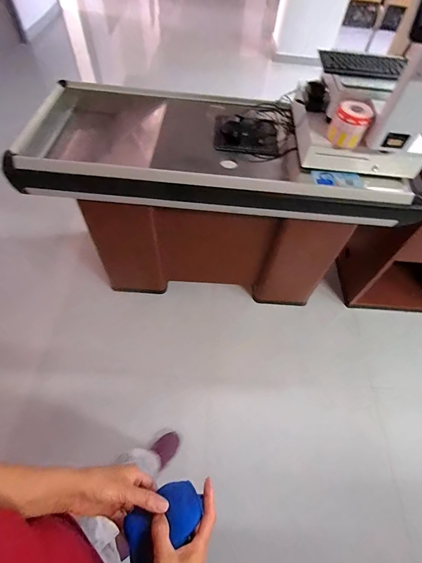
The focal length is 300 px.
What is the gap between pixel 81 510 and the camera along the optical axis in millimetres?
419

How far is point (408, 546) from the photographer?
1361 millimetres

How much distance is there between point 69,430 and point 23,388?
335mm

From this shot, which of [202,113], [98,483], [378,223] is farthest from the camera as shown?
[202,113]

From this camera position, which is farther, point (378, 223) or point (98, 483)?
point (378, 223)

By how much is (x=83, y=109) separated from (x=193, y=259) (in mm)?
819

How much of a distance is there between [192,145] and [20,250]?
135.1cm

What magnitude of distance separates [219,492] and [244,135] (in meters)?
1.512

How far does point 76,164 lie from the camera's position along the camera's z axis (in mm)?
927

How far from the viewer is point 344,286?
1.534 m

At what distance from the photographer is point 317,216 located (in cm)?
107.8

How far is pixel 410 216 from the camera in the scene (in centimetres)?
101.3

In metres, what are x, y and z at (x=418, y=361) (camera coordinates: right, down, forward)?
(1.470, 0.563, 2.110)

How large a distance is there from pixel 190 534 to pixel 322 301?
1.389m

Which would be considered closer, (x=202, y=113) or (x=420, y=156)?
(x=420, y=156)

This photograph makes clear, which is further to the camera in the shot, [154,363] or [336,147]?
[154,363]

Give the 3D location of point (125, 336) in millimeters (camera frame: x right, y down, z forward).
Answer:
(-471, 303, 1676)

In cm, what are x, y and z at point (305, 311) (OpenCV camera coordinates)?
(52.8, 16.6, 165.5)

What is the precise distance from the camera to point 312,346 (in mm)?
1669

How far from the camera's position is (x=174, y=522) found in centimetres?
43.4

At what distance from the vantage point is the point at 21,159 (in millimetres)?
914

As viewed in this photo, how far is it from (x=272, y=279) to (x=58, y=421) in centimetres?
128.7

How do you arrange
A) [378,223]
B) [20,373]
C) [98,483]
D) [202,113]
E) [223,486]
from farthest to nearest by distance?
[20,373] > [223,486] > [202,113] > [378,223] > [98,483]
